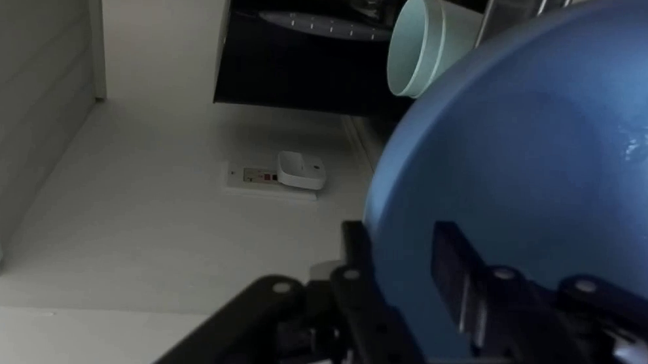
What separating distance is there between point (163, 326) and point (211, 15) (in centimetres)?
94.1

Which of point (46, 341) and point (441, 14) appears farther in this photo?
point (441, 14)

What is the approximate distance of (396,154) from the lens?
0.509ft

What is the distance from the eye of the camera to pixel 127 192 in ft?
1.750

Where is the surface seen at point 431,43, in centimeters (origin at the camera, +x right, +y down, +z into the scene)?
(9.1, -11.7, 41.1)

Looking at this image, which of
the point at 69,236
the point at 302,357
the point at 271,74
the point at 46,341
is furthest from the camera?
the point at 271,74

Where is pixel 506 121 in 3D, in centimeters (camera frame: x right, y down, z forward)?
(6.7, -2.2, 17.9)

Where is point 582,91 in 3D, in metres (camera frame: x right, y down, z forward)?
(0.091, -0.032, 0.173)

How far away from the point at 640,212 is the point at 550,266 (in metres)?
0.039

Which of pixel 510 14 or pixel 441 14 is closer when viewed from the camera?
pixel 510 14

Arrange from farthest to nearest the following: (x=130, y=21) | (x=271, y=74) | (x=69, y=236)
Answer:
(x=130, y=21)
(x=271, y=74)
(x=69, y=236)

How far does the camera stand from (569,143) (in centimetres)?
18.6

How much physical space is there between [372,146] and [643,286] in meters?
0.516

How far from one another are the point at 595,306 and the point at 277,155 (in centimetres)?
56.6

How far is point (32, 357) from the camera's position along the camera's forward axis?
0.329m

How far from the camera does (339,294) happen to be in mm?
116

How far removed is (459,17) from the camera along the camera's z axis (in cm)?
41.2

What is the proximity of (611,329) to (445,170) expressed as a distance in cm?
8.3

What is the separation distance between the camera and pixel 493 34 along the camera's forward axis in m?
0.366

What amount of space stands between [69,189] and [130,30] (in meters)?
0.563

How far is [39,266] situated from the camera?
16.37 inches

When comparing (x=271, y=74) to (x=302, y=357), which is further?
(x=271, y=74)

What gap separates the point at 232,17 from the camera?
1.697 feet
